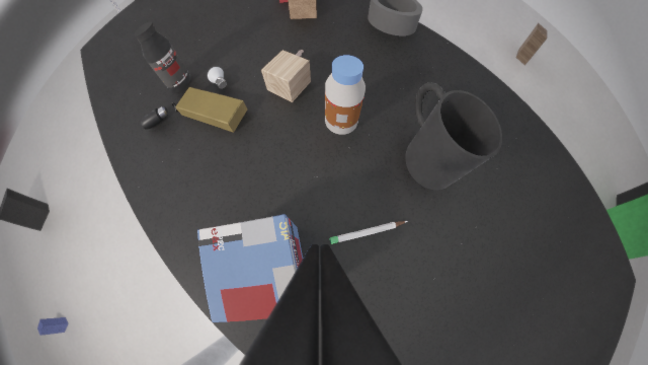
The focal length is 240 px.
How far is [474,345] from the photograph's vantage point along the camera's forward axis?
0.692 feet

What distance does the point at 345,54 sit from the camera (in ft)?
1.122

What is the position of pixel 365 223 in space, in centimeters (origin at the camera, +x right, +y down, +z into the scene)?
(4.6, 4.6, 26.2)

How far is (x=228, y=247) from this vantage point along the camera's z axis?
0.560ft

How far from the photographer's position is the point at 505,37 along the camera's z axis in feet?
5.106

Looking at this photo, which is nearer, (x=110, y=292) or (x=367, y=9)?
(x=367, y=9)

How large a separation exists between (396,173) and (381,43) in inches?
9.47

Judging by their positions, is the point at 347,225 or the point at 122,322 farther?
the point at 122,322

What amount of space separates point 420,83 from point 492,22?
253.8 centimetres

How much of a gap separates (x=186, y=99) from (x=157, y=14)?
1.482 ft

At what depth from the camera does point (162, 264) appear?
0.969 metres

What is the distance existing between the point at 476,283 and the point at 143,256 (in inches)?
55.22

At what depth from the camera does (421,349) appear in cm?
21.5

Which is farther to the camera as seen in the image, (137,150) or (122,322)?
(122,322)

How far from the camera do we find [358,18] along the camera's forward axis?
37.6 cm

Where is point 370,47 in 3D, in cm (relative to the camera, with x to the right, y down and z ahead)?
(7.7, -22.6, 34.9)

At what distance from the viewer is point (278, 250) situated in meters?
0.171
